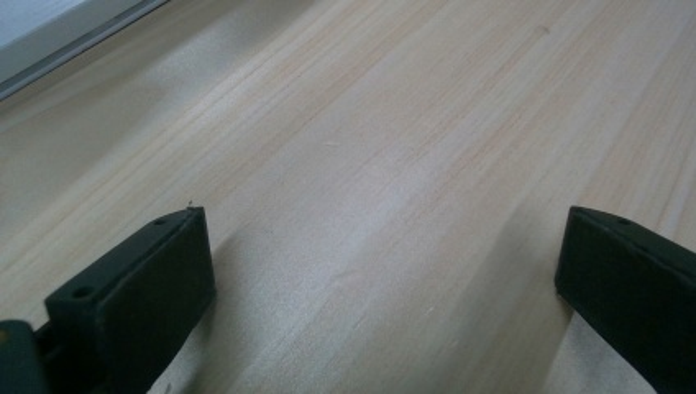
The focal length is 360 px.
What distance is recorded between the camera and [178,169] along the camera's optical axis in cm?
11.6

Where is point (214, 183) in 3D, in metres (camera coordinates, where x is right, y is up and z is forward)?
(-0.043, 0.005, 0.114)

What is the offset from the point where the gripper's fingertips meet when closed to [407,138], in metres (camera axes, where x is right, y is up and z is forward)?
(0.011, 0.027, 0.008)

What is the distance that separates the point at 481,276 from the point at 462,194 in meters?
0.026

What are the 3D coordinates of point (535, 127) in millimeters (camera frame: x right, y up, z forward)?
(66, 25, 124)

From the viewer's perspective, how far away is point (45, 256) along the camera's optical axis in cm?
10.3

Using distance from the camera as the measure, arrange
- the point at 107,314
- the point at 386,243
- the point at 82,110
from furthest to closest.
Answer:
the point at 82,110, the point at 386,243, the point at 107,314

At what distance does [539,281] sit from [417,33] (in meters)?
0.104

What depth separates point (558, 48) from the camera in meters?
0.141

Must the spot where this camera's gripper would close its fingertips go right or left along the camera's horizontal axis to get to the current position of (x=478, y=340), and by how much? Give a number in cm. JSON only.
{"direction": "right", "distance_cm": 2.5}

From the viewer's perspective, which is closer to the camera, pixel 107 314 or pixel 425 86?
pixel 107 314

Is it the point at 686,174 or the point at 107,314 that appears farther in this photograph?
the point at 686,174

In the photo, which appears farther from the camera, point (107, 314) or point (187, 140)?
point (187, 140)

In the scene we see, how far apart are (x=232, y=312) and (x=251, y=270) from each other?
0.041ft

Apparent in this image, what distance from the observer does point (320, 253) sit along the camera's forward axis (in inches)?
4.10

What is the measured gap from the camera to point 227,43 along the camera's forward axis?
14.1cm

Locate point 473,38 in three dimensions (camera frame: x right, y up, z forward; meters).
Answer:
(0.051, 0.064, 0.143)

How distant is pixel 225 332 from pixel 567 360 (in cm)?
9.0

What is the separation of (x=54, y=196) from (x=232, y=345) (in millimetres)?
76

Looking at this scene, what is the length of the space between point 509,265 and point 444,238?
0.020 metres

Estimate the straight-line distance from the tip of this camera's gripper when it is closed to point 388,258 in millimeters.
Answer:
15

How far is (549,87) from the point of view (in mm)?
132

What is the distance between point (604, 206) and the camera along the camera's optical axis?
0.364 ft

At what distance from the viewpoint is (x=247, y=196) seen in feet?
0.367

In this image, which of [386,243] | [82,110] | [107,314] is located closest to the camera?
[107,314]

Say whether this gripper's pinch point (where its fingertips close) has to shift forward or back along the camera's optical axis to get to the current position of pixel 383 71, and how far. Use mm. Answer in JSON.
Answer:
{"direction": "forward", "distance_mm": 22}

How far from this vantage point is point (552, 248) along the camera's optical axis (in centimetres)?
10.5
